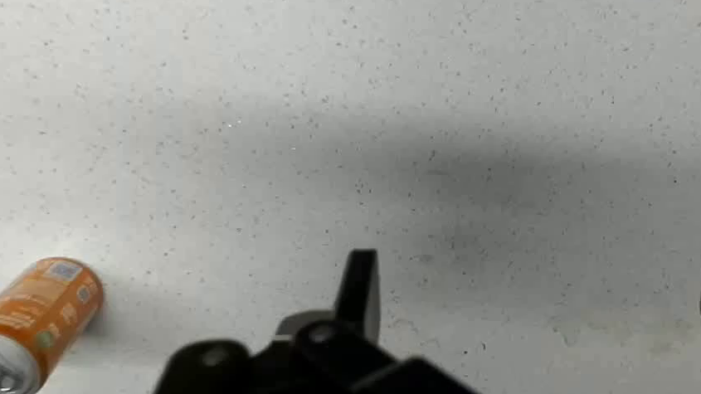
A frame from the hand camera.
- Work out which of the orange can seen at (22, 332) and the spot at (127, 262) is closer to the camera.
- the orange can seen at (22, 332)
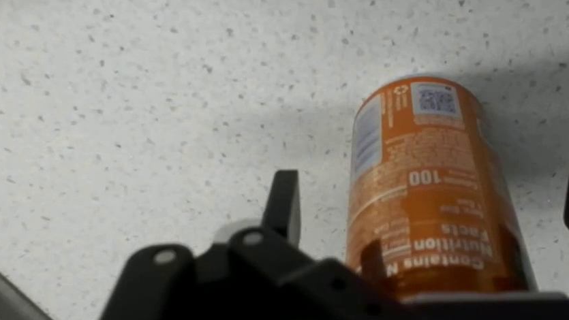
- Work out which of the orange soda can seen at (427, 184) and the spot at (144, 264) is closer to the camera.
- the spot at (144, 264)
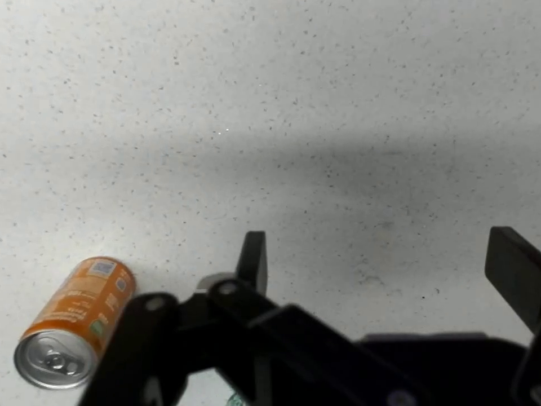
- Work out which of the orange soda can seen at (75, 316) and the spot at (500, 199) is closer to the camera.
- the orange soda can seen at (75, 316)
